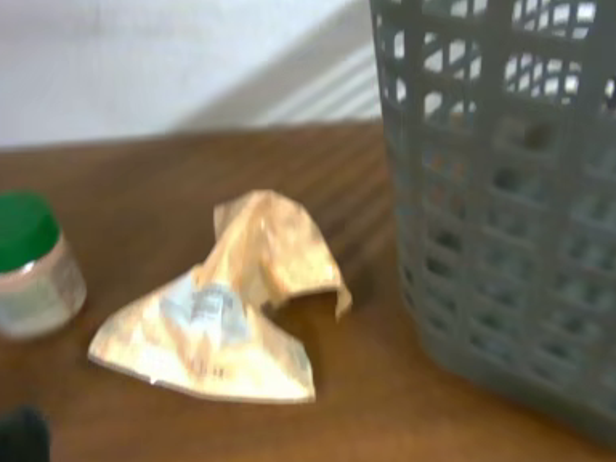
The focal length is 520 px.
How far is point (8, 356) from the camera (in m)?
0.352
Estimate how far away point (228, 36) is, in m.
0.555
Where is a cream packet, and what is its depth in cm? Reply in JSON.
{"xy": [190, 340], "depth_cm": 30.5}
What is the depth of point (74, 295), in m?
0.374
